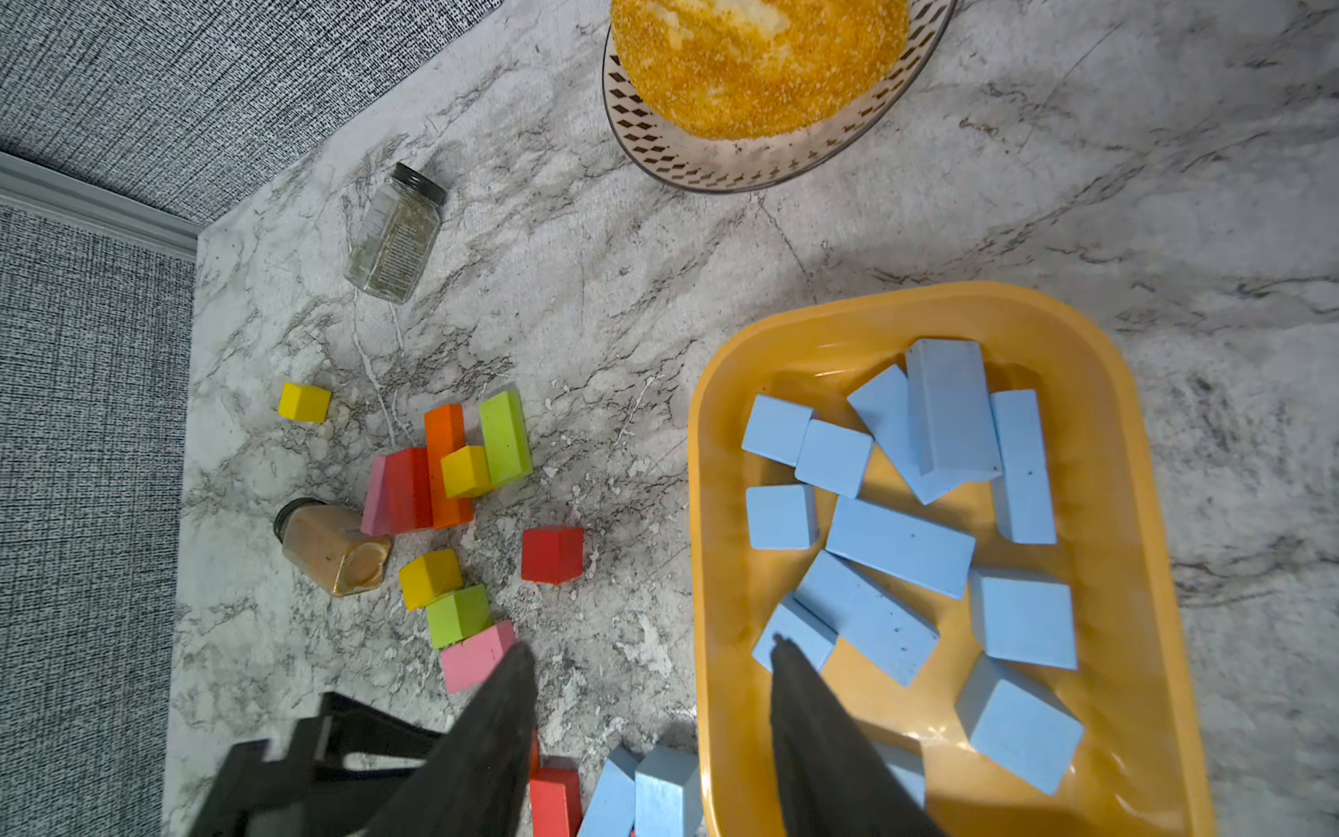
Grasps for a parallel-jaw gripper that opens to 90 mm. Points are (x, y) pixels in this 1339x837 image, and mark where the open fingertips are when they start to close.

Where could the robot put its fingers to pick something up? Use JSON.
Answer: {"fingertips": [[308, 432], [321, 375]]}

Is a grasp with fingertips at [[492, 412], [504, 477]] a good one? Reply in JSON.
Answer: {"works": false, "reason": "too_narrow"}

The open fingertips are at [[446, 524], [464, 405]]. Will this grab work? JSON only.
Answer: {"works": false, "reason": "blocked"}

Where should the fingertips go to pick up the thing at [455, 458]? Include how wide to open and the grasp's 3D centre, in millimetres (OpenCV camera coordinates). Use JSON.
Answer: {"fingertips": [[485, 510], [499, 386]], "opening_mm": 90, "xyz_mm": [-124, 29, 363]}

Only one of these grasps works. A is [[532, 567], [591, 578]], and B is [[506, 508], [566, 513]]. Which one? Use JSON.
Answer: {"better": "A", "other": "finger_hits_object"}

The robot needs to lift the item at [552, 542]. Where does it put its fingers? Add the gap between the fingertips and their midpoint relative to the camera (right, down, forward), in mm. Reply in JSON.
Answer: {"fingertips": [[551, 515], [559, 591]], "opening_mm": 49, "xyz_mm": [-68, 95, 326]}

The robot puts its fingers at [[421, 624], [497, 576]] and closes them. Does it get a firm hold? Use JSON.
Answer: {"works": true}

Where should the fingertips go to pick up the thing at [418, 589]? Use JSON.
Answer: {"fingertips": [[420, 616], [499, 594]]}

